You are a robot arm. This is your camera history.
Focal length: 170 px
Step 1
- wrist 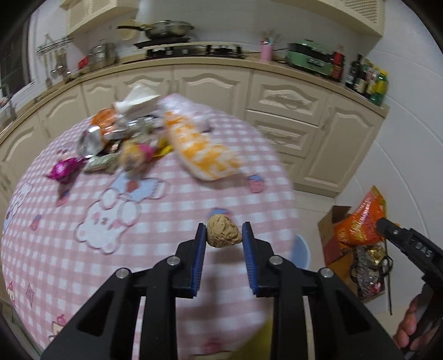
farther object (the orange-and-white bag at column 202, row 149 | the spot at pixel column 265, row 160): The spot at pixel column 265, row 160
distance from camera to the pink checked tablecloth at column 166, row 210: 6.8 inches
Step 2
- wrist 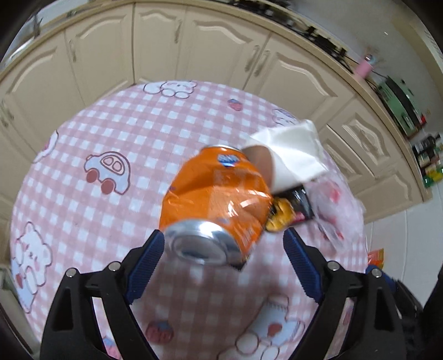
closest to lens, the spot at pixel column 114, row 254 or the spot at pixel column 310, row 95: The spot at pixel column 114, row 254
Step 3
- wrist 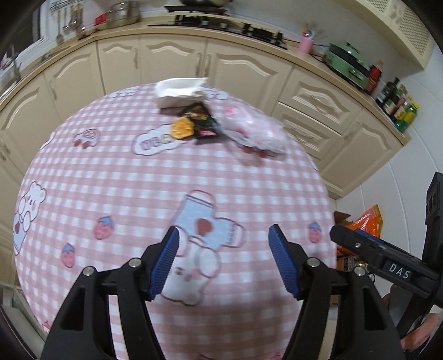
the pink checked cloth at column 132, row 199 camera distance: 7.4 inches
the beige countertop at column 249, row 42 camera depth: 20.7 inches
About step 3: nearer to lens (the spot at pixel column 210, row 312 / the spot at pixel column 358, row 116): The spot at pixel column 210, row 312
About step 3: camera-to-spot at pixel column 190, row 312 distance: 5.4 inches
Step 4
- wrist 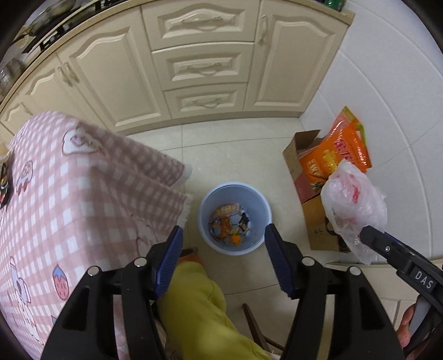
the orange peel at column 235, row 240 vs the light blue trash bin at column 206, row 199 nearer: The light blue trash bin
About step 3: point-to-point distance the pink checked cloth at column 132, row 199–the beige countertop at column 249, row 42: 29.4 inches
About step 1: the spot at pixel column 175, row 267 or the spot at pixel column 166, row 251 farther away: The spot at pixel column 166, row 251
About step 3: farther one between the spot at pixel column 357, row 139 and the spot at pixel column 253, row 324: The spot at pixel column 357, row 139
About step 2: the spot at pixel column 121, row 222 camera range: 5.5 inches
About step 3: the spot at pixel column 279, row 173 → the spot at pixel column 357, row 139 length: 32.8 inches
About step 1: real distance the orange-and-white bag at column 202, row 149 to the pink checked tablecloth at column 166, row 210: 3.0 inches
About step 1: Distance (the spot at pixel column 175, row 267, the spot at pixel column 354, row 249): 34.2 inches
